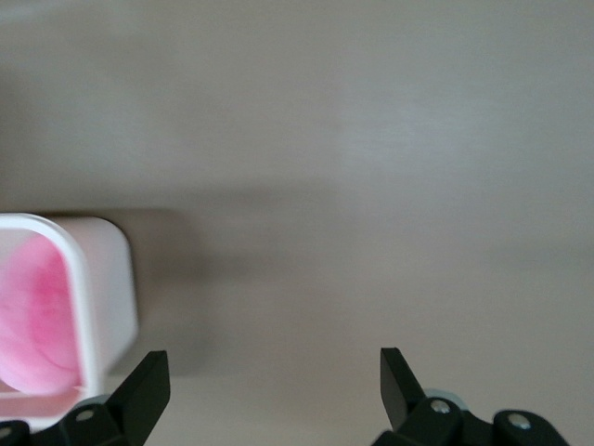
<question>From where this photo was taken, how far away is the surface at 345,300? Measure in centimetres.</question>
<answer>The estimated depth of the surface at 345,300 from the camera is 48.5cm.</answer>
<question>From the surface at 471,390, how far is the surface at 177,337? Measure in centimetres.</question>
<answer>Going straight from the surface at 471,390 to the surface at 177,337 covers 42.0cm.</answer>
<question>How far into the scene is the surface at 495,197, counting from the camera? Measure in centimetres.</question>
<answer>In this image, the depth of the surface at 495,197 is roughly 44.6cm.</answer>
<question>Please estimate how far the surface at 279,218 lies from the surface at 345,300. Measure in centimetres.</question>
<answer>Going straight from the surface at 279,218 to the surface at 345,300 covers 14.2cm.</answer>
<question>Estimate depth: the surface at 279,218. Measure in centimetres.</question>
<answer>The range from the camera to the surface at 279,218 is 47.2cm.</answer>
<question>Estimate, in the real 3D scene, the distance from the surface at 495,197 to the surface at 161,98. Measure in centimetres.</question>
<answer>The distance separating the surface at 495,197 and the surface at 161,98 is roughly 44.0cm.</answer>
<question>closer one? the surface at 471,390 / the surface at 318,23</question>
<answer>Comparing the surface at 471,390 with the surface at 318,23, the nearer to the camera is the surface at 318,23.</answer>
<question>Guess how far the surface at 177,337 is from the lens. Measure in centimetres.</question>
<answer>Looking through the camera, the surface at 177,337 is about 51.5cm away.</answer>
